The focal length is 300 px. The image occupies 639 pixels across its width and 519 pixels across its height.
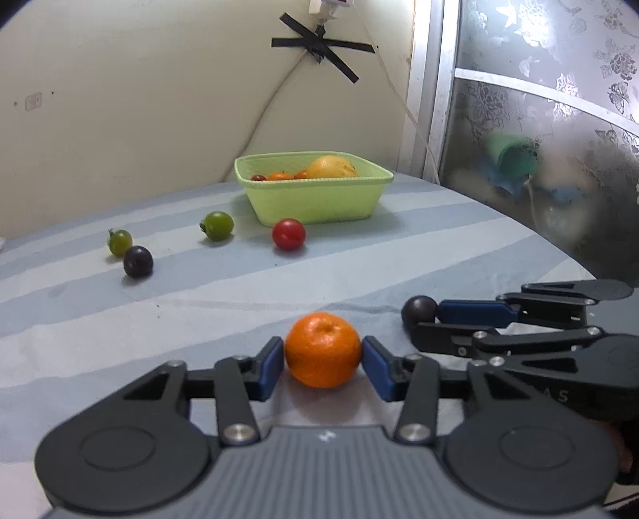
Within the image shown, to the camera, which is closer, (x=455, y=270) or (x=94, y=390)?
(x=94, y=390)

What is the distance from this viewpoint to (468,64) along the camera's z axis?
468 mm

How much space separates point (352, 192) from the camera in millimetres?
303

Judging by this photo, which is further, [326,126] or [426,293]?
[326,126]

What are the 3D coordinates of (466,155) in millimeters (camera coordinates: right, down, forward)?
(312, -263, 572)

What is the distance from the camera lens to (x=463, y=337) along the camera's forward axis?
0.147 metres

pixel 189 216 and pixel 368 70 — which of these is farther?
pixel 368 70

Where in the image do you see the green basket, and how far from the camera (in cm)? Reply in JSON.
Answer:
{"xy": [314, 200], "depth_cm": 29.7}

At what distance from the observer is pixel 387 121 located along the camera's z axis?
1.972 ft

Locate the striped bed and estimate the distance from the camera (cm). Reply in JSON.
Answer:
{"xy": [200, 319], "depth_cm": 18.8}

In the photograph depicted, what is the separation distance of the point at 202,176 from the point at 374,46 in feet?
1.435

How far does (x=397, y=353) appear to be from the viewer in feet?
0.585

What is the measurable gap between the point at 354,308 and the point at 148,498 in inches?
7.19

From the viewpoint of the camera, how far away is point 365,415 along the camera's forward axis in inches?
5.57

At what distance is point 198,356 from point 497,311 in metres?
0.187

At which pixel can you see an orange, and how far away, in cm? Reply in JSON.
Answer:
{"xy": [322, 349], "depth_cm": 13.3}

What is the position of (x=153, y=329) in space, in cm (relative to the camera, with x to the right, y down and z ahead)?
(-11.7, 3.8, 17.4)

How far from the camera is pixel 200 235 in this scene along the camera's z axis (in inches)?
11.40

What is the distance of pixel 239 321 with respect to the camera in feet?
0.624

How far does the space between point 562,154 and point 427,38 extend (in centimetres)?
37.8
